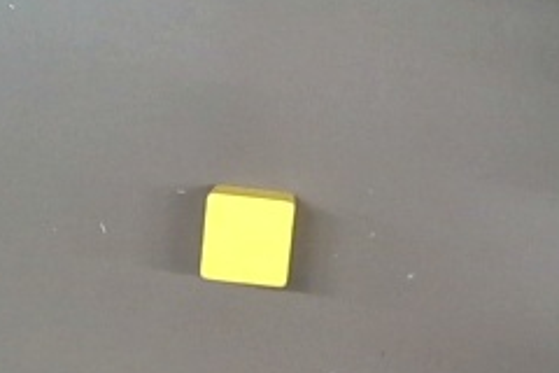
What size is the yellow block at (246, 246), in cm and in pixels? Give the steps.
Actual size ~ 5.4 cm
Edges: (242, 284), (253, 189)
Size in pixels = sqrt((253 - 242)**2 + (284 - 189)**2) = 96 px
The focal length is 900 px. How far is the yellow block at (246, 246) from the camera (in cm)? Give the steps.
Depth = focal length * actual size / size in pixels = 900 * 5.4 / 96 = 50.6 cm
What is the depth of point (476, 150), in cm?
54.7
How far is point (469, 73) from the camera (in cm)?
53.9
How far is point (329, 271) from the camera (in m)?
0.562
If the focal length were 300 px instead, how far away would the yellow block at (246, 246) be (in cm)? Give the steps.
Depth = focal length * actual size / size in pixels = 300 * 5.4 / 96 = 16.9 cm
